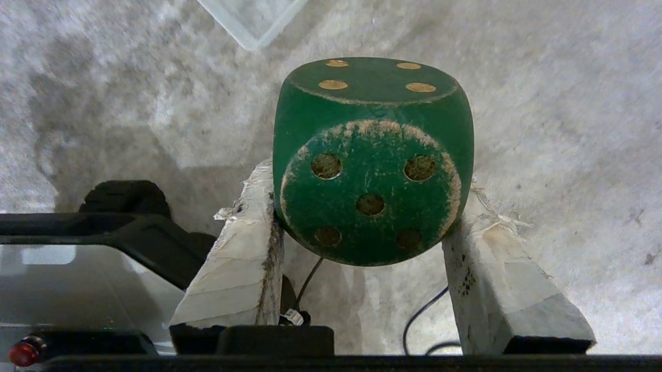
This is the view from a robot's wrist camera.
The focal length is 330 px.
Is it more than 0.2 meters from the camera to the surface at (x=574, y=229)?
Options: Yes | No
Yes
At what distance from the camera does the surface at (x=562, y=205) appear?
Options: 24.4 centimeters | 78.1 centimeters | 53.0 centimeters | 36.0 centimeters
53.0 centimeters
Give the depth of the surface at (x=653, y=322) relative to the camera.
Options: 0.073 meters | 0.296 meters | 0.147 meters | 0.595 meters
0.595 meters
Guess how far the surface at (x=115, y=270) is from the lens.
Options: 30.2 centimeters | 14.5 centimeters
30.2 centimeters
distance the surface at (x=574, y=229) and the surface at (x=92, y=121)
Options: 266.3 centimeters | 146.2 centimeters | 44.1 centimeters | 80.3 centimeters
80.3 centimeters
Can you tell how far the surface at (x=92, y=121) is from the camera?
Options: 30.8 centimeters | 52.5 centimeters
52.5 centimeters
